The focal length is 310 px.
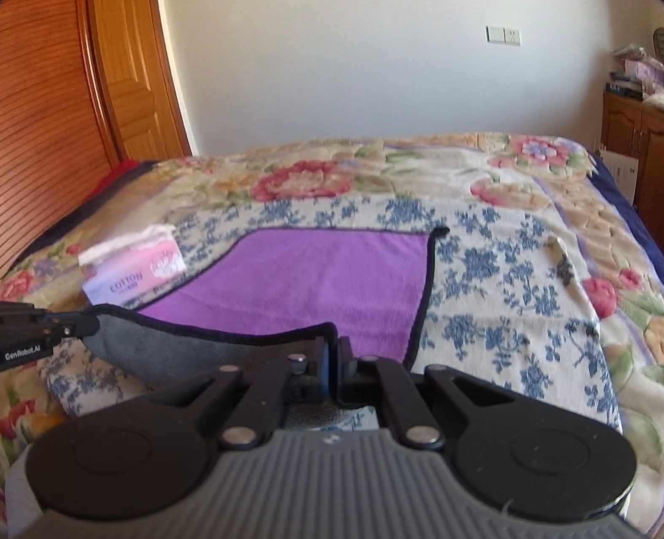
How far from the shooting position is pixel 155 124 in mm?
1518

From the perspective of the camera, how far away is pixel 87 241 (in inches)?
23.52

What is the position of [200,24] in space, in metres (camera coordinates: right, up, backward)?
(-0.792, 1.474, -1.315)

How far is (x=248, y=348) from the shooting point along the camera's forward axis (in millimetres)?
169

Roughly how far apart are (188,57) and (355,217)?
1.852 meters

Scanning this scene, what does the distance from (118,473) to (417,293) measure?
0.299m

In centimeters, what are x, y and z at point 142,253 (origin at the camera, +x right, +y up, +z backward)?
(-25.5, 2.2, -36.6)

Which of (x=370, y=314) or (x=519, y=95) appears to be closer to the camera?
(x=370, y=314)

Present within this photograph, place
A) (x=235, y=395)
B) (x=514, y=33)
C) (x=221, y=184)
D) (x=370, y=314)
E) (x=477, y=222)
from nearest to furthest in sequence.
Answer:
(x=235, y=395)
(x=370, y=314)
(x=477, y=222)
(x=221, y=184)
(x=514, y=33)

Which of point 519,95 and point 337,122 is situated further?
point 337,122

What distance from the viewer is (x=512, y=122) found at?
4.141 ft

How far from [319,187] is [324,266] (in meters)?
0.341

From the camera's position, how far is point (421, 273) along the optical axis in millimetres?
337

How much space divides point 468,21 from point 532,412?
1.665 metres

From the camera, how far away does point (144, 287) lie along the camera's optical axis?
1.248 ft

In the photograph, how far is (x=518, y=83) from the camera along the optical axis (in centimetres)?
113.0

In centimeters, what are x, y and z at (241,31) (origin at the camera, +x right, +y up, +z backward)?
(-50.5, 133.6, -132.1)

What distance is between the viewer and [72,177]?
0.706m

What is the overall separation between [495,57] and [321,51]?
0.879 meters

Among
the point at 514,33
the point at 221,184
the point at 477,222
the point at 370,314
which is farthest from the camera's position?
the point at 514,33

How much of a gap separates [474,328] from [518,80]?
1.522 m

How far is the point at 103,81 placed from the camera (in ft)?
2.312
